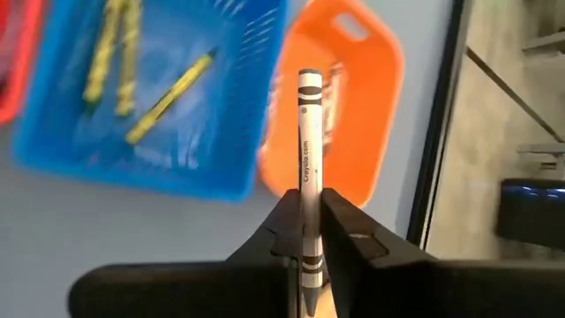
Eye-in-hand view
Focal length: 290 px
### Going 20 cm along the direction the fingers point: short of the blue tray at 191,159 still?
No

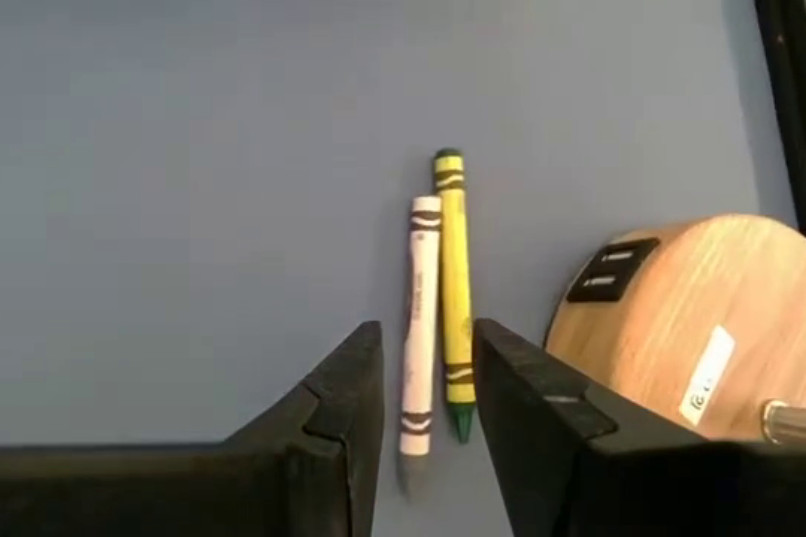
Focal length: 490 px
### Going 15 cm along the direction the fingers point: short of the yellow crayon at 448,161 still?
No

